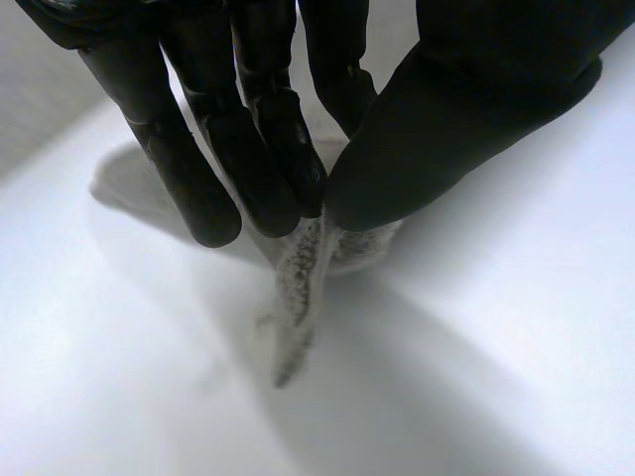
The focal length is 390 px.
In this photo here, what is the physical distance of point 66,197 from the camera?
1.566ft

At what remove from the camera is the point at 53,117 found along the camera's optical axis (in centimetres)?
57.7

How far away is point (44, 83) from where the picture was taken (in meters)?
0.56

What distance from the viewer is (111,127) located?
0.55 metres

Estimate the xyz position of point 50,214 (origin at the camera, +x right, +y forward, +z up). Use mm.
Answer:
(-325, 468, 32)

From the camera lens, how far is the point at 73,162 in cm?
52.5

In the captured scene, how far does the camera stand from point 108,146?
1.691 feet

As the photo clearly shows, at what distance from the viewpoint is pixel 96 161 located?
504mm

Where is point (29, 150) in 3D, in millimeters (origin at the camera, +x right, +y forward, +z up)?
(-432, 577, 136)

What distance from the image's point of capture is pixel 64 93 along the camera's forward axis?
1.881ft

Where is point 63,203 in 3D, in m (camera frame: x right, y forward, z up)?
(-0.311, 0.472, 0.046)

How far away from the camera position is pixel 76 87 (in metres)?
0.58

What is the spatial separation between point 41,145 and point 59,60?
0.13 metres
